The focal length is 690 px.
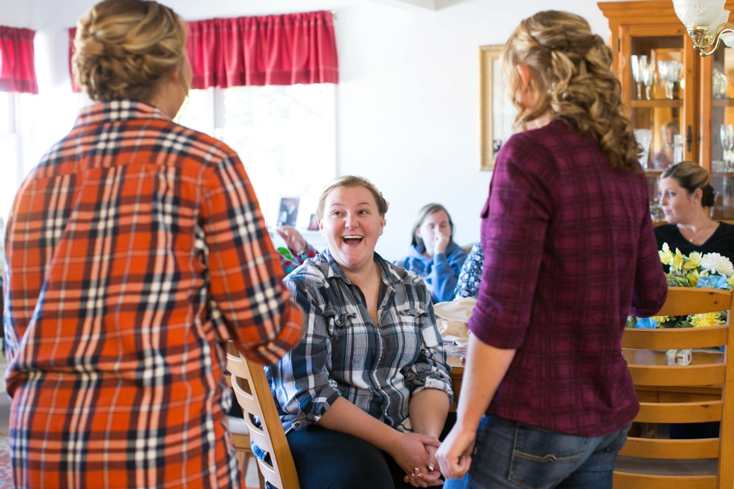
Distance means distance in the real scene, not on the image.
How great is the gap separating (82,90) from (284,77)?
364 centimetres

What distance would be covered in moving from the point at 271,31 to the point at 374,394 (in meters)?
3.38

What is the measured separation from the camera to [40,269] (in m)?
0.94

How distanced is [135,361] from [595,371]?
65 centimetres

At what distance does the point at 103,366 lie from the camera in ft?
2.86

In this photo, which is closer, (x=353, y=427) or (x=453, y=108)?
(x=353, y=427)

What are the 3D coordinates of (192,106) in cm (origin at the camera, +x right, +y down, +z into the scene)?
(-124, -98, 490)

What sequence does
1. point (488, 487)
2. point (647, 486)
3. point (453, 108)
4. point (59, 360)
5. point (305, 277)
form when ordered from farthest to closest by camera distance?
1. point (453, 108)
2. point (305, 277)
3. point (647, 486)
4. point (488, 487)
5. point (59, 360)

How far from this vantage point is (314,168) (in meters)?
4.76

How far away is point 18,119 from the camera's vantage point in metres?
5.14

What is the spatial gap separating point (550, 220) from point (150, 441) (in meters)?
0.62

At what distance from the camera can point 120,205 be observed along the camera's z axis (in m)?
0.90

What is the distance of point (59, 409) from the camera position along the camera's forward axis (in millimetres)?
881

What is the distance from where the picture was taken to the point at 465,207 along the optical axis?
4.40m

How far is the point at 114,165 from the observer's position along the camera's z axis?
0.92 metres

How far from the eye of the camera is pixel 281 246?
445cm

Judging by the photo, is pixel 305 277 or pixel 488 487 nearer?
pixel 488 487

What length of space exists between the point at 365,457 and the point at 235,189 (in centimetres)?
88

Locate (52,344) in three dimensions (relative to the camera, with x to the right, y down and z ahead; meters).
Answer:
(-0.40, 0.13, 0.89)

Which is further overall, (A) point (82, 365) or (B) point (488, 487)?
(B) point (488, 487)

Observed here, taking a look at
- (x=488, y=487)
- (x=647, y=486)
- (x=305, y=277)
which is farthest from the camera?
(x=305, y=277)

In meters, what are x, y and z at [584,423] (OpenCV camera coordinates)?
(0.32, 0.26, 1.01)

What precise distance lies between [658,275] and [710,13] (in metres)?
1.23
